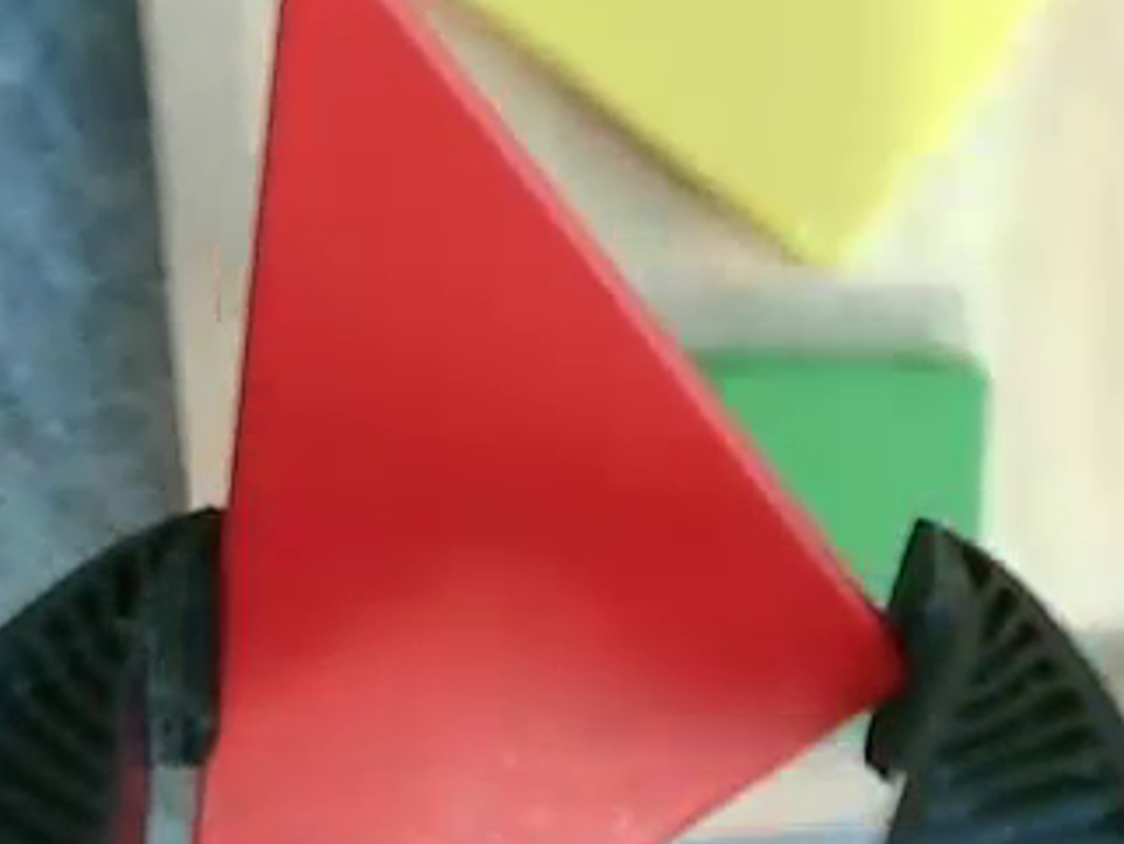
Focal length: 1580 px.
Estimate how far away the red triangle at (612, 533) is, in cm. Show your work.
Actual span ~ 4.1 cm
Opposite edges: (231, 497), (827, 554)
Span in pixels = sqrt((827 - 231)**2 + (554 - 497)**2) = 599 px
Distance from the camera = focal length * actual span / span in pixels = 1580 * 4.1 / 599 = 10.8 cm
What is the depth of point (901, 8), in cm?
14.8
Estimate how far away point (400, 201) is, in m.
0.10
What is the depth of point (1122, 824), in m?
0.09
